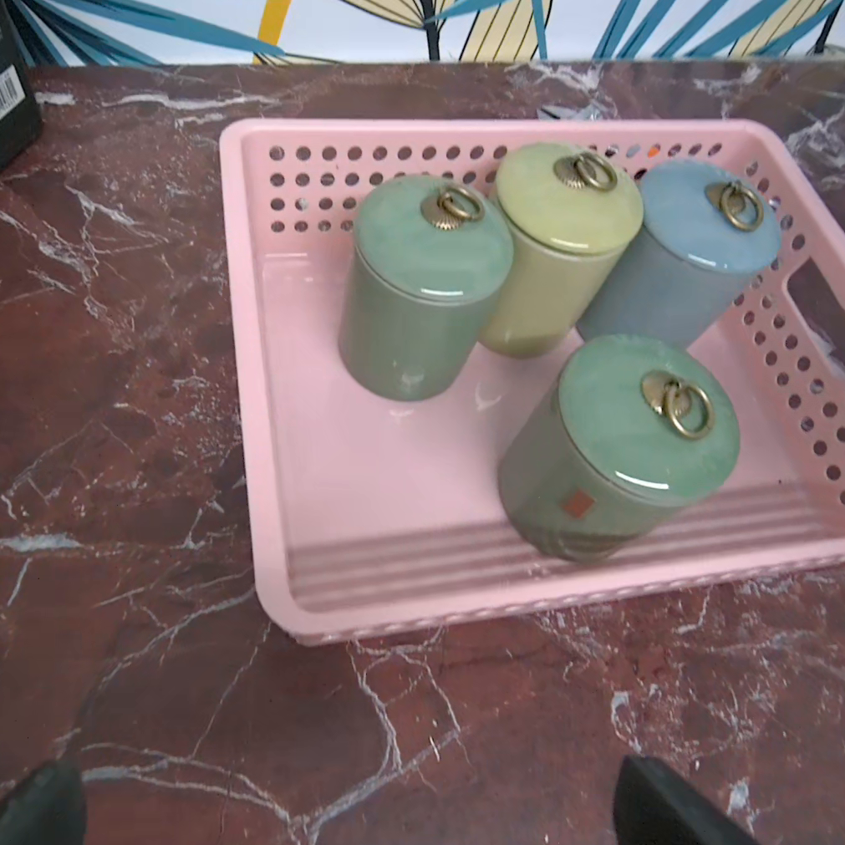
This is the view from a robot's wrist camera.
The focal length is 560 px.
Operator: On the wrist camera, does the arm need to shift up or down to be pointed dead at the blue canister seen at (703, 245)?
A) down
B) up
Robot: B)
Operator: How far left or right should I steer the arm to line up with the yellow-green canister seen at (569, 200)?
A) 11.2 centimetres to the left
B) 11.2 centimetres to the right
Robot: B)
Operator: Say whether the olive-green tea canister seen at (625, 447) is less than 10 centimetres from the pincer tips.
A) No
B) Yes
Robot: A)
Operator: How far should the hand move laterally to line up with the pink basket seen at (390, 547)?
A) 2.2 centimetres to the right
B) 2.2 centimetres to the left
Robot: A)
Operator: Left or right of the claw is the blue canister seen at (703, 245)?
A) right
B) left
Robot: A)
Operator: Ignoring left-right and up-down, how far ahead of the fingers along the gripper's pointing direction is the blue canister seen at (703, 245)?
A) 40.1 centimetres
B) 14.7 centimetres
C) 24.3 centimetres
D) 8.9 centimetres
Robot: C)
Operator: In the direction the fingers point, how far is the yellow-green canister seen at (569, 200) ahead of the jaws?
A) 24.7 centimetres
B) 109.2 centimetres
C) 66.5 centimetres
D) 40.5 centimetres
Robot: A)
